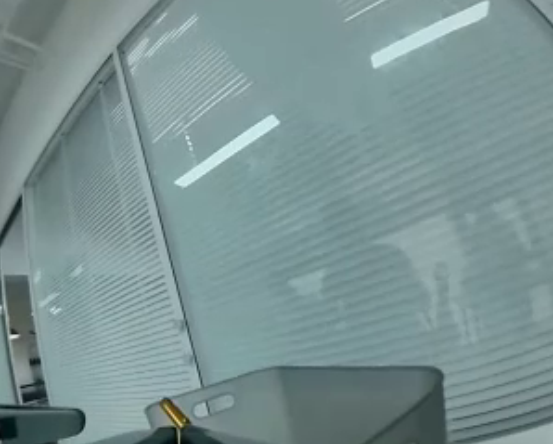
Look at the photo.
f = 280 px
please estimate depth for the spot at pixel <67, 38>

Approximately 1.363 metres.

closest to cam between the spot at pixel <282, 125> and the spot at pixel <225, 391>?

The spot at pixel <225, 391>.

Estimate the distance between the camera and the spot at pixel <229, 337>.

Approximately 0.656 metres.

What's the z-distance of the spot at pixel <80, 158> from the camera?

Approximately 1.110 metres.

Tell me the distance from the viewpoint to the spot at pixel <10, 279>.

Approximately 1.688 metres.

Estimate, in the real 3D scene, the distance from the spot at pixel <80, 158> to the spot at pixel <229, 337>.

Approximately 1.091 metres.

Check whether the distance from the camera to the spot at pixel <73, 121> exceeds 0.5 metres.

Yep.

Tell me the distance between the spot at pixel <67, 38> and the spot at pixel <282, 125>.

Approximately 1.722 metres.

